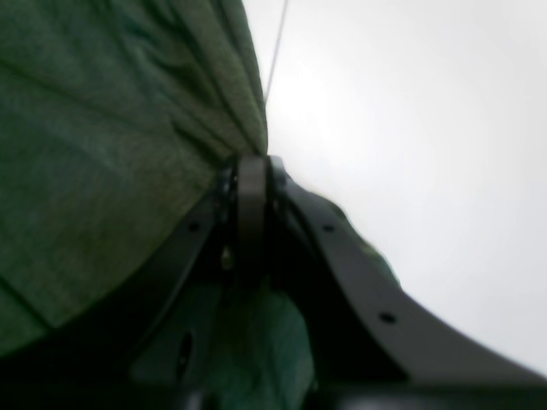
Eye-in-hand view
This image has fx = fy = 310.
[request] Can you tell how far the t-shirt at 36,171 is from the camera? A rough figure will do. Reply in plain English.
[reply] In this image, the depth of the t-shirt at 36,171 is roughly 14cm.
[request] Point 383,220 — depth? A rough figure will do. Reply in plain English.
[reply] Point 383,220 lies at roughly 18cm from the camera.
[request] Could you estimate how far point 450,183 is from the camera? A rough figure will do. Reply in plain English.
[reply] The picture puts point 450,183 at a depth of 18cm.
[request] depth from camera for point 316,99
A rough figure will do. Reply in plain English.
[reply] Point 316,99 appears at a camera distance of 17cm.
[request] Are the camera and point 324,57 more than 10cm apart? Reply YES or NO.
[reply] YES
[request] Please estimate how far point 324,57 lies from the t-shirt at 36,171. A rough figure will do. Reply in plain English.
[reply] Between point 324,57 and the t-shirt at 36,171, the distance is 15cm.
